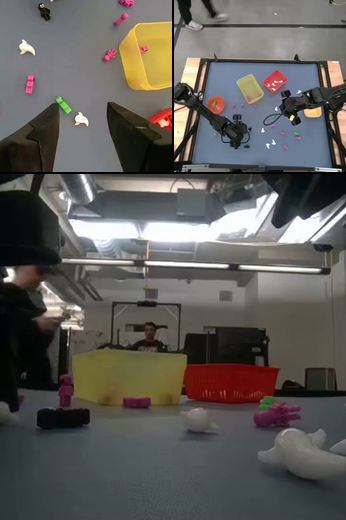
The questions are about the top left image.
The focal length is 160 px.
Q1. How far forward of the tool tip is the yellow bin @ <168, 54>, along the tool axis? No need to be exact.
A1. 28 cm.

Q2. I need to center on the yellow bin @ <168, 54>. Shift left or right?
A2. I'd say right.

